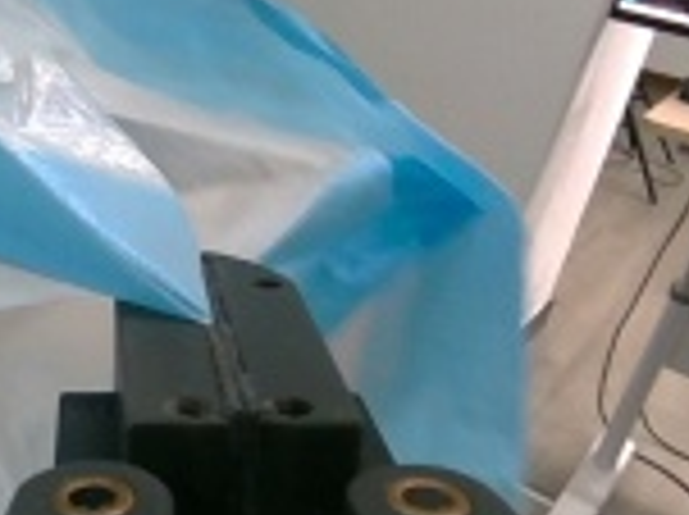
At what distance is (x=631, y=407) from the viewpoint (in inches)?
75.93

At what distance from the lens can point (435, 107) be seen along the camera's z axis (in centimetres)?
183.3

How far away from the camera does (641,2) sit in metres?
1.753

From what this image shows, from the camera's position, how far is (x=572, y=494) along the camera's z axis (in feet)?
6.115

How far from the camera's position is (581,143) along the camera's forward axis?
6.709ft

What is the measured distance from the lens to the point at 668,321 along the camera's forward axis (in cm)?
188.2

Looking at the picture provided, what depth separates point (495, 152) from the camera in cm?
182.6

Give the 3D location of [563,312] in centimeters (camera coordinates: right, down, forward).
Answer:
(54.1, 14.3, 274.8)

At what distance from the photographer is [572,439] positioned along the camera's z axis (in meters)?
2.126

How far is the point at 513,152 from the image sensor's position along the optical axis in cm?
181.8
